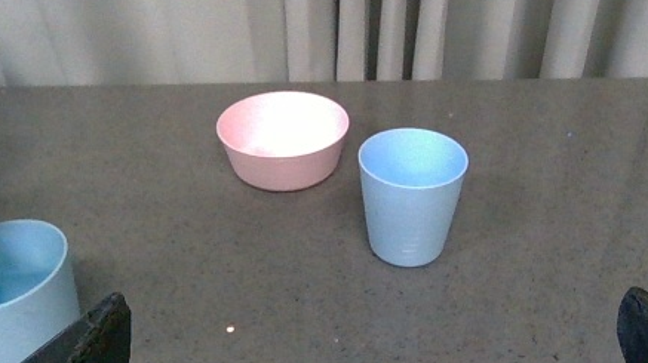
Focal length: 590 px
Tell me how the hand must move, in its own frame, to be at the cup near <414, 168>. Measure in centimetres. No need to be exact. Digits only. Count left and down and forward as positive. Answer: [-6, 15, 32]
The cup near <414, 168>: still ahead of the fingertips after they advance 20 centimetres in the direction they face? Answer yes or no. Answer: yes
